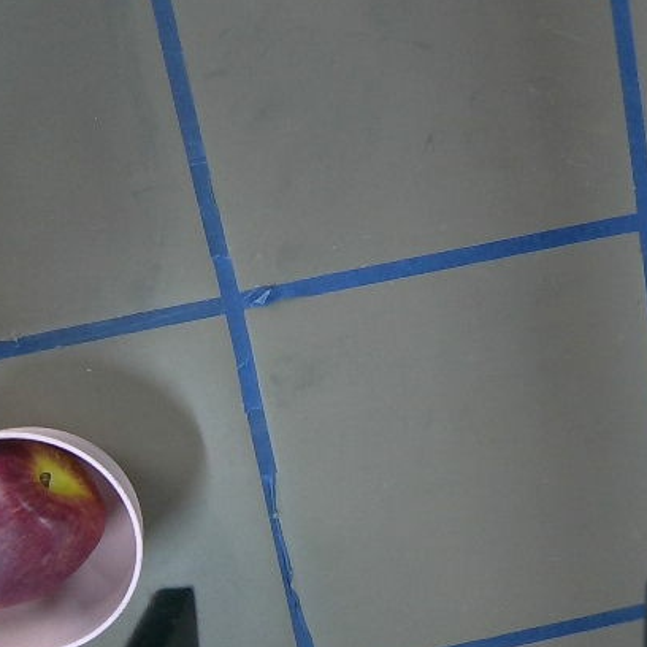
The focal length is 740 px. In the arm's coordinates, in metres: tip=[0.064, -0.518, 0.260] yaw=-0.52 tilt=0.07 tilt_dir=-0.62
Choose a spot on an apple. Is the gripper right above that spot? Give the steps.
Apple: at (18, 522)
Spot straight below the gripper: (353, 388)
Error right in the image ≈ -0.160 m
Error up in the image ≈ -0.044 m
Image right, in the arm's axes = (cos(yaw), sin(yaw)) = (cos(-0.52), sin(-0.52)) = (0.868, -0.497)
Image up, in the arm's axes = (-sin(yaw), cos(yaw)) = (0.497, 0.868)
Move = error right · image right + error up · image up = -0.160 · (0.868, -0.497) + (-0.044) · (0.497, 0.868) = (-0.161, 0.041) m
New position = tip + move = (0.064, -0.518) + (-0.161, 0.041) = (-0.097, -0.477) m
Length of the move = √((-0.161)² + 0.041²) = 0.166 m
Lined up (within 0.02 m)? 0.166 ≥ 0.02, so no
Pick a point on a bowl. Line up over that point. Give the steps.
Bowl: at (53, 625)
Spot straight below the gripper: (353, 388)
Error right in the image ≈ -0.161 m
Error up in the image ≈ -0.112 m
Image right, in the arm's axes = (cos(yaw), sin(yaw)) = (cos(-0.52), sin(-0.52)) = (0.868, -0.497)
Image up, in the arm's axes = (-sin(yaw), cos(yaw)) = (0.497, 0.868)
Move = error right · image right + error up · image up = -0.161 · (0.868, -0.497) + (-0.112) · (0.497, 0.868) = (-0.195, -0.017) m
New position = tip + move = (0.064, -0.518) + (-0.195, -0.017) = (-0.131, -0.535) m
Length of the move = √((-0.195)² + (-0.017)²) = 0.196 m
Lined up before the move (within 0.02 m)? 0.196 ≥ 0.02, so no
